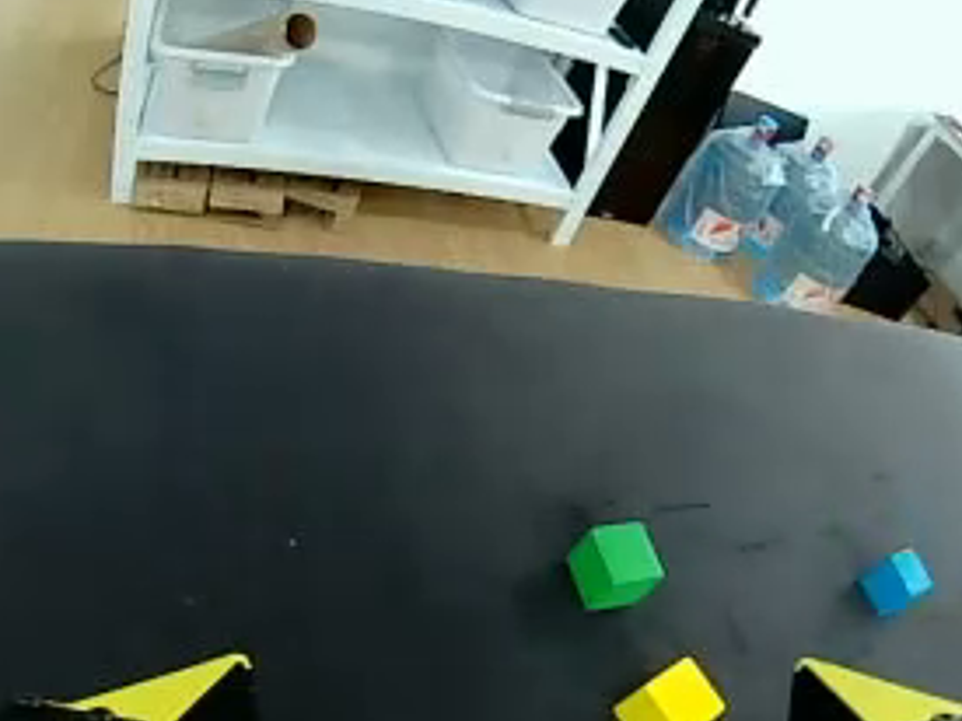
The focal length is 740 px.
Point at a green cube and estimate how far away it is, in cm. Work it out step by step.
Location: (613, 561)
Edges: (599, 526), (630, 604)
Apparent span = √((630 - 599)² + (604 - 526)²) = 84 px
Actual span ≈ 4.0 cm
Depth = focal length × actual span / apparent span = 740 × 4.0 / 84 = 35.2 cm
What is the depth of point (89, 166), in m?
1.404
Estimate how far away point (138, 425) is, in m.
0.300
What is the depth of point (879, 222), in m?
2.281
